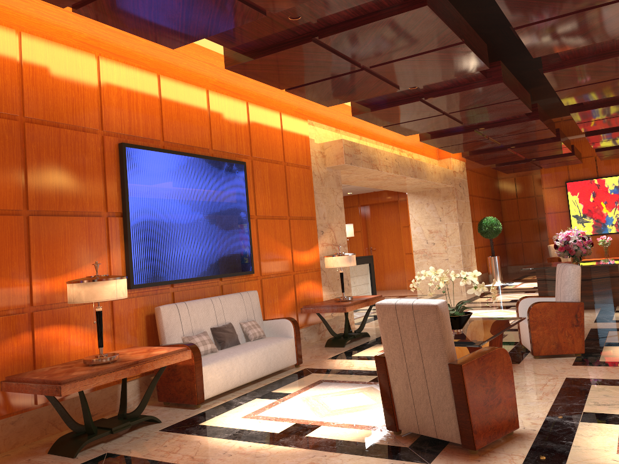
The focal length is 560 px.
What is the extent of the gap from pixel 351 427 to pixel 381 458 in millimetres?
676

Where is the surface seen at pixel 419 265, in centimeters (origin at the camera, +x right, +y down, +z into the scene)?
(294, 90, 1486)

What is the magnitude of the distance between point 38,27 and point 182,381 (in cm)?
346

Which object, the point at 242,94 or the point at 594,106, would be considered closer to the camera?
the point at 242,94

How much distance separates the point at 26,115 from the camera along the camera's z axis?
471 centimetres

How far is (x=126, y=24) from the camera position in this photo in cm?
439

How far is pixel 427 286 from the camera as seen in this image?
581 inches

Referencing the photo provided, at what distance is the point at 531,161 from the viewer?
15.2 m

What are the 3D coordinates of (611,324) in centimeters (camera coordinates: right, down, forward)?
(418, 127, 772)

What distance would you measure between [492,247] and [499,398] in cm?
1315

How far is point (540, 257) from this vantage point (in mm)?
19727

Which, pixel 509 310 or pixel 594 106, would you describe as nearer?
pixel 594 106

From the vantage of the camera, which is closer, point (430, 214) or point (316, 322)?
point (316, 322)

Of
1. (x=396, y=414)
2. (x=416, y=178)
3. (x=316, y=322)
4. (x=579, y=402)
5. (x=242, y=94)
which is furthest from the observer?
(x=416, y=178)

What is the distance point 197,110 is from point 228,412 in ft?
11.5

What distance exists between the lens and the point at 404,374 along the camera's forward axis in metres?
3.79

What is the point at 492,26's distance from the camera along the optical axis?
24.2 ft

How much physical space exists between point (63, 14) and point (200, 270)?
2930 millimetres

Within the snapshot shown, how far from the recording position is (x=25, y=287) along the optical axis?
15.0 feet

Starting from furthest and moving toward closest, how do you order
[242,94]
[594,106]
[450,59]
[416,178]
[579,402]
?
[416,178] → [594,106] → [242,94] → [450,59] → [579,402]

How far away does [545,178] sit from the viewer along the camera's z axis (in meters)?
17.6

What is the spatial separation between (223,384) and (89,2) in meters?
3.55

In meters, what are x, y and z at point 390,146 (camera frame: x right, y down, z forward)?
(1.74, -1.82, 11.80)
